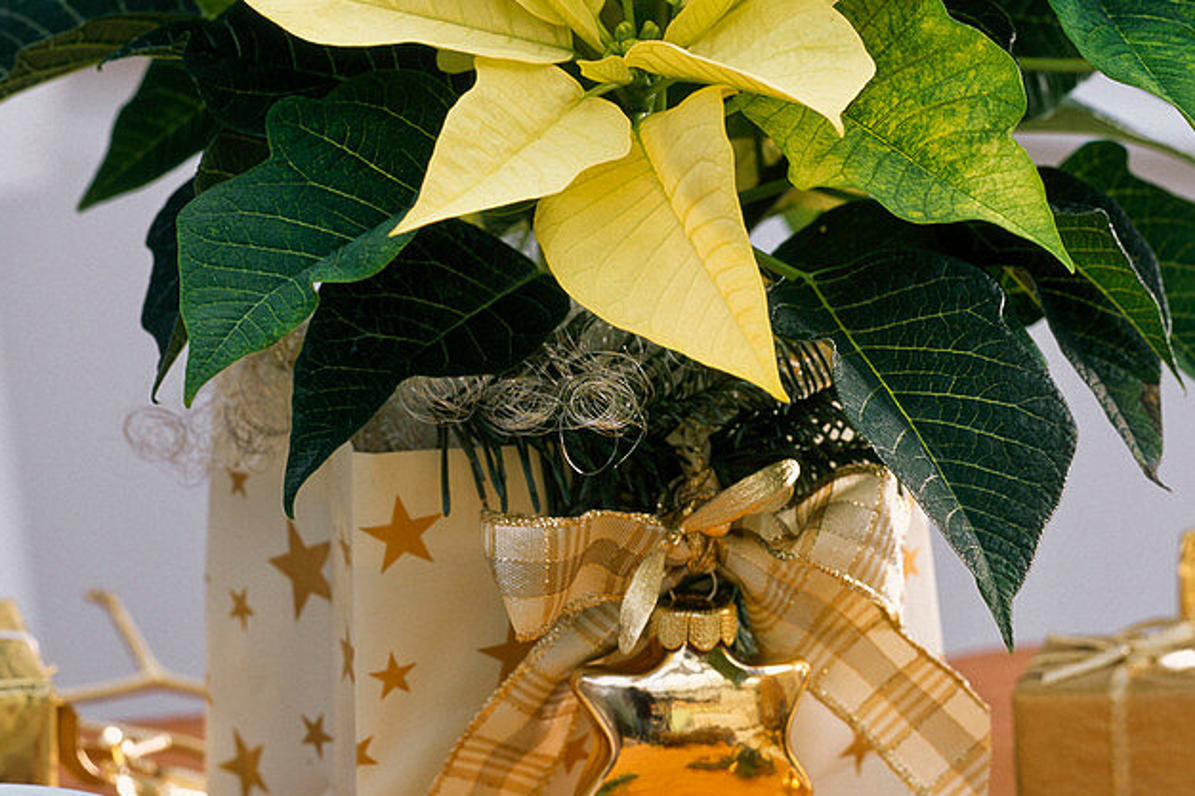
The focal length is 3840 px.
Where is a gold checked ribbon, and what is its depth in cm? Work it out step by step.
Pixel: (613, 600)
Opposite edges: (428, 793), (903, 579)
Size in the image = sqrt((903 - 428)^2 + (793 - 579)^2) = 521 px
Real size: about 12.5 cm
Depth = focal length * real size / size in the image = 3840 * 12.5 / 521 = 92.1 cm
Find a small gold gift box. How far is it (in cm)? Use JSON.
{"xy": [1140, 770], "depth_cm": 97.6}
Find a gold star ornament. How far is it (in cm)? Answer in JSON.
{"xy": [690, 733], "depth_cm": 91.1}
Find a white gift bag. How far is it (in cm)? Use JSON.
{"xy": [390, 712], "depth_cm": 92.5}
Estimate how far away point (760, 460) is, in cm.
92.9
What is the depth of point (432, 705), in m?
0.93
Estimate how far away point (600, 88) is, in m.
0.86
